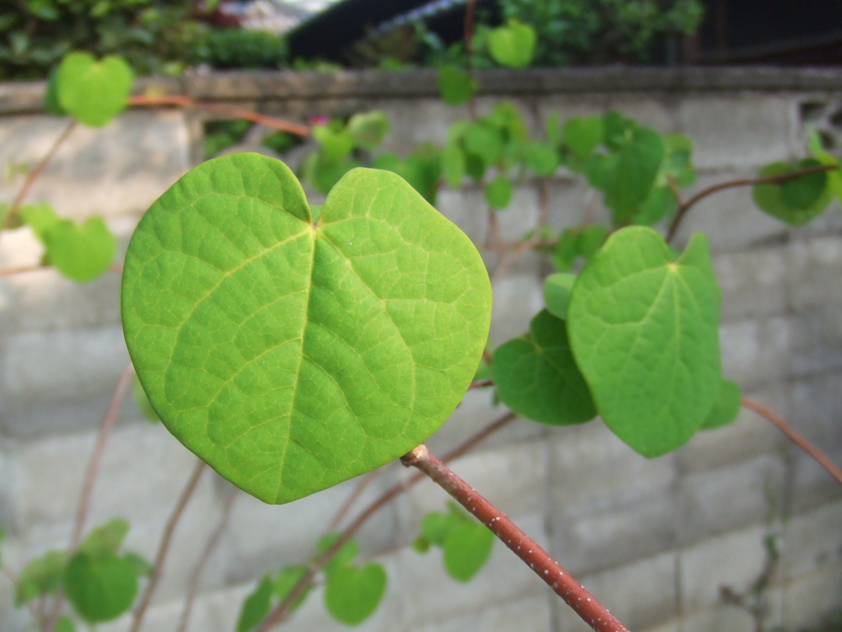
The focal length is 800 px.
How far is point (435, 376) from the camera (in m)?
0.188
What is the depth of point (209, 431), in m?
0.185
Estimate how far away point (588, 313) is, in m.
0.217
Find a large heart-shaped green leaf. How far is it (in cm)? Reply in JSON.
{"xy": [300, 323], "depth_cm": 18.9}
